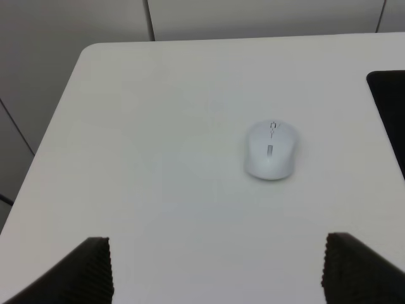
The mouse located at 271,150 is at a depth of 47.6 cm.
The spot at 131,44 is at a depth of 67.9 cm.
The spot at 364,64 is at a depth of 60.7 cm.
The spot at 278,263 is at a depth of 39.8 cm.
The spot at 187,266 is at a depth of 40.1 cm.
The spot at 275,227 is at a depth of 42.6 cm.
